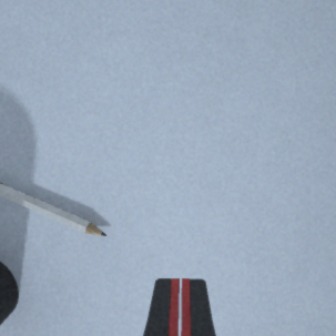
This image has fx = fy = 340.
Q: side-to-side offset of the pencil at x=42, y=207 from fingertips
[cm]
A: left: 9.3
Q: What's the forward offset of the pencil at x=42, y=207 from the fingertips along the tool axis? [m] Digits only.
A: 0.117
